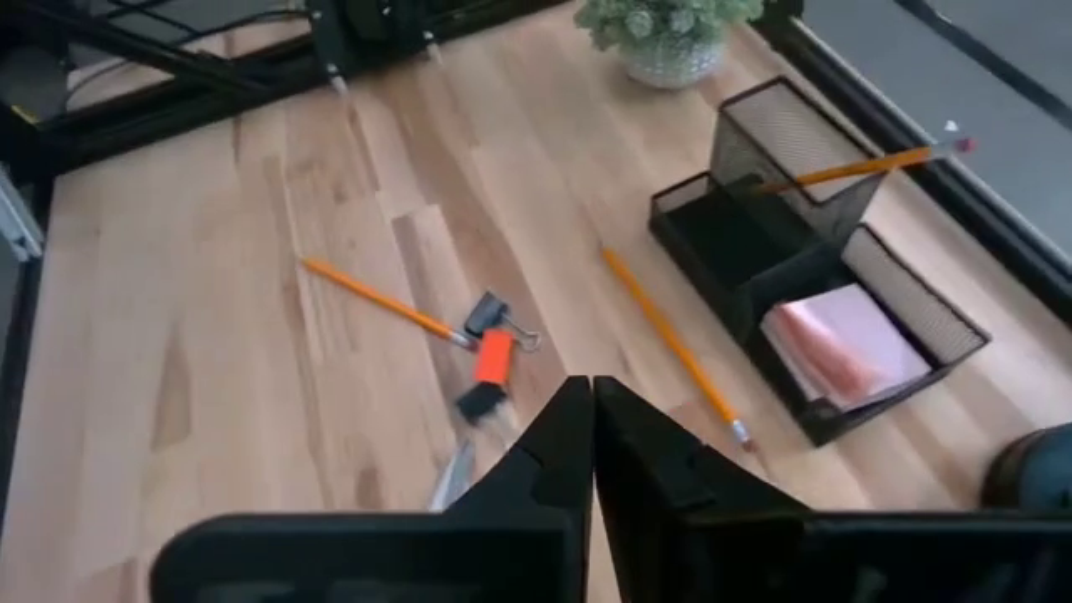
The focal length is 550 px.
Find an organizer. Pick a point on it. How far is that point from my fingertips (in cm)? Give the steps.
Where the fingertips would meet: pixel (599, 394), depth ≈ 10.9 cm
Organizer: pixel (764, 250), depth ≈ 39.9 cm
Ahead = object depth − fingertip depth = 39.9 − 10.9 = 29.0 cm
Right of the fingertips ≈ 14.9 cm
Down from the fingertips ≈ -5.7 cm
Total distance = √(ahead² + right² + down²) = √(29.0² + 14.9² + (-5.7)²) = 33.1 cm
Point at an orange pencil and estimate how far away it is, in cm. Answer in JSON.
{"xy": [657, 319], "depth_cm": 39.4}
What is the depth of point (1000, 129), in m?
1.496
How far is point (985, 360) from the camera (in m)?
0.356
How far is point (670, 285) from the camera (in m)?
0.410
